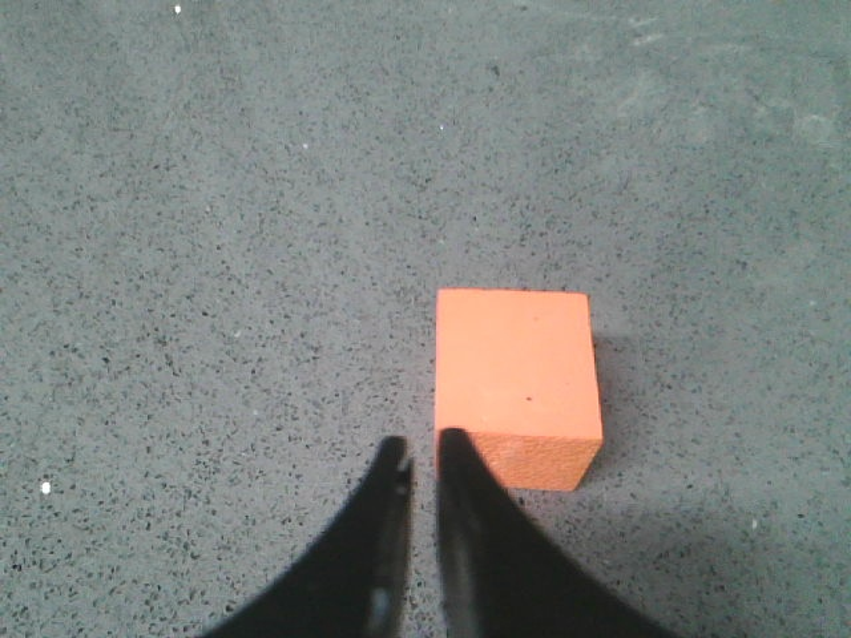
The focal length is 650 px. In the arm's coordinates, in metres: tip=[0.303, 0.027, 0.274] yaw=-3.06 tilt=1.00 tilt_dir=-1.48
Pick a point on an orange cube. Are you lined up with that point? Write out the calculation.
Orange cube: pixel (515, 351)
Going straight down, the gripper lands at: (437, 483)
Gap right in the image: about 0.029 m
Gap up in the image: about 0.090 m
Image right, in the arm's axes = (cos(yaw), sin(yaw)) = (cos(-3.06), sin(-3.06)) = (-0.997, -0.082)
Image up, in the arm's axes = (-sin(yaw), cos(yaw)) = (0.082, -0.997)
Move = gap right * image right + gap up * image up = 0.029 * (-0.997, -0.082) + 0.090 * (0.082, -0.997) = (-0.022, -0.092) m
New position = tip + move = (0.303, 0.027) + (-0.022, -0.092) = (0.281, -0.065) m
Distance to move = sqrt((-0.022)^2 + (-0.092)^2) = 0.095 m
Lined up (within 0.02 m)? 0.095 >= 0.02, so no
